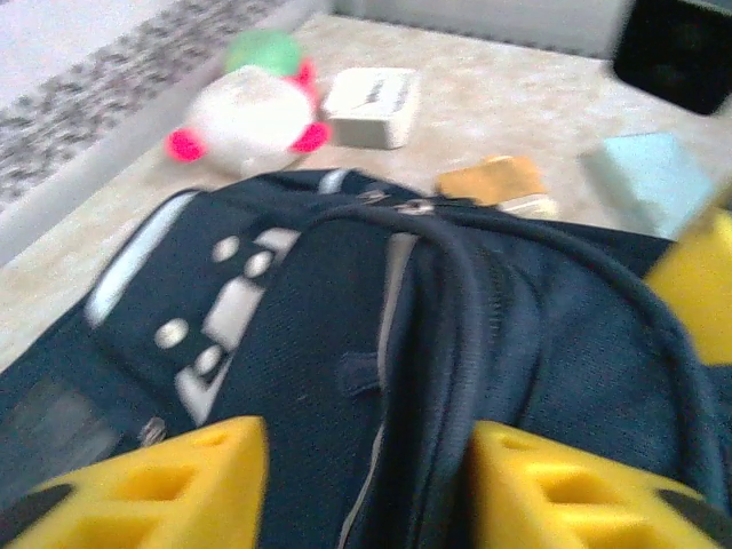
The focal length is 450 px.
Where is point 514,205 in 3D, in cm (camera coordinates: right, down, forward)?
(11.7, -5.5, 33.9)

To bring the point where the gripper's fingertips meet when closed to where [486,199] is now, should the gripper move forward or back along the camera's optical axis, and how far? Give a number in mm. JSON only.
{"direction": "forward", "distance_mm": 249}

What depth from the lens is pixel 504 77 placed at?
20.73 inches

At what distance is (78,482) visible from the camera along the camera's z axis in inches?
2.59

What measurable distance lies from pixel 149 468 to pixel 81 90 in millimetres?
487

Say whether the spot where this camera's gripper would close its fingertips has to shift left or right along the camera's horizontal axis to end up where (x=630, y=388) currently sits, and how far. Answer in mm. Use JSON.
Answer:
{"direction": "right", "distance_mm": 57}

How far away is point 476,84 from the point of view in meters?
0.52

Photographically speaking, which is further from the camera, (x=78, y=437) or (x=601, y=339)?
(x=78, y=437)

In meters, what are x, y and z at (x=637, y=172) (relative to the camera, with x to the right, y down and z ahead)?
(0.237, -0.090, 0.378)

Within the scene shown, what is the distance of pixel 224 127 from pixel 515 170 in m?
0.26

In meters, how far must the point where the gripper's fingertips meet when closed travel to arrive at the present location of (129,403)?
0.21

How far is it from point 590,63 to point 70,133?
1.895 ft

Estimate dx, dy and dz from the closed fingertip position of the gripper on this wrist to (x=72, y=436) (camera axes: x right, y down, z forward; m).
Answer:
(-0.166, 0.057, 0.163)

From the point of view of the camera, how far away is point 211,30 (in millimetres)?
539

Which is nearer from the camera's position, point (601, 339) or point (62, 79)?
point (601, 339)

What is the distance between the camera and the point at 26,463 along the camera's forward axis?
249mm

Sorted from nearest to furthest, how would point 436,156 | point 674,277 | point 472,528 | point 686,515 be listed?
point 686,515
point 472,528
point 674,277
point 436,156

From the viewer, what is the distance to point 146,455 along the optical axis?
0.241ft

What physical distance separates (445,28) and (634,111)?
32.8 cm

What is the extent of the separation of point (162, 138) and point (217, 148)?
0.482 ft

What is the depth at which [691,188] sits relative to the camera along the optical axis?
0.36m

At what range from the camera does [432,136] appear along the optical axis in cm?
47.2

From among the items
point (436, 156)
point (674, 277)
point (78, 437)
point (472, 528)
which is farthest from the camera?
point (436, 156)

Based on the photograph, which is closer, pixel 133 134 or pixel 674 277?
pixel 674 277

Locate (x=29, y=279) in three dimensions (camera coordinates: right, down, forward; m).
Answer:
(-0.300, 0.001, 0.405)

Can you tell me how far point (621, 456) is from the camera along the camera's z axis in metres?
0.09

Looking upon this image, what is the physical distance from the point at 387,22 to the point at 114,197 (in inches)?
19.87
